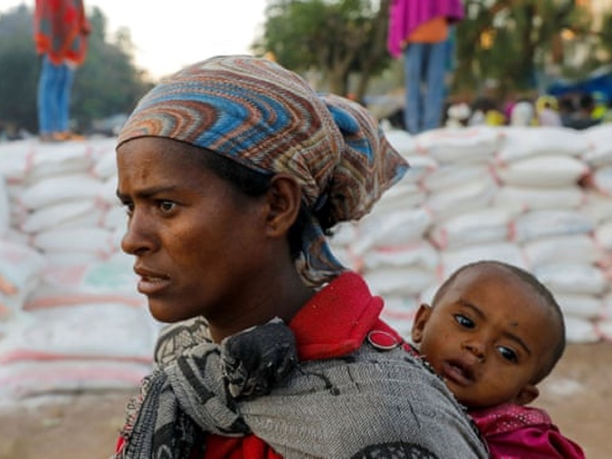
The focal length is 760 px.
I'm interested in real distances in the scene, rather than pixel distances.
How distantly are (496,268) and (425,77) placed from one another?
13.6ft

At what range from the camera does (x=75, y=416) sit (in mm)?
3169

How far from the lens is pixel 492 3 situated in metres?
15.1

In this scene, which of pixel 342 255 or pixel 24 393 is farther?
pixel 342 255

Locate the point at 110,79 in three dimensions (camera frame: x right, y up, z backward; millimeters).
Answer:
(-7348, 5659, -28617)

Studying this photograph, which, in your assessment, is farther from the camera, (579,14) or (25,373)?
(579,14)

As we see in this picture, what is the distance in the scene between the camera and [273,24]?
51.1ft

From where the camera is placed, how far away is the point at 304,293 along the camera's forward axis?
101cm

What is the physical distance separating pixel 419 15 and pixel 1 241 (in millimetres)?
2926

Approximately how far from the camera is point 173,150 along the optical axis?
2.87 ft

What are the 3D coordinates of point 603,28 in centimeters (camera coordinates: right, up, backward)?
(623, 420, -1589)

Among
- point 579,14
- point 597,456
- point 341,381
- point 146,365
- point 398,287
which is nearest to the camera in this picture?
point 341,381

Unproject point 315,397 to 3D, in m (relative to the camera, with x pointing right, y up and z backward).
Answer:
(0.01, -0.19, -0.84)

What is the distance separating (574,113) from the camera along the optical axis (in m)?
9.12

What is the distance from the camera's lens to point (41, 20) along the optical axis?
16.2ft

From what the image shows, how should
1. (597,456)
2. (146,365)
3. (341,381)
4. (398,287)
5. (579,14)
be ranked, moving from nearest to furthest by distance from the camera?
(341,381), (597,456), (146,365), (398,287), (579,14)

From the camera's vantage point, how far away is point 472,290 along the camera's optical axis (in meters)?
1.23

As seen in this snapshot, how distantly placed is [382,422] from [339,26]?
1372cm

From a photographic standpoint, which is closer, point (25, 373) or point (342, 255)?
point (25, 373)

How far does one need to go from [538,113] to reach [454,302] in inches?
230

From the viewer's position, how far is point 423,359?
0.99 m

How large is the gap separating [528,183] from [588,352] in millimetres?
981

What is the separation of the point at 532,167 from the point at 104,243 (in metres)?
2.35
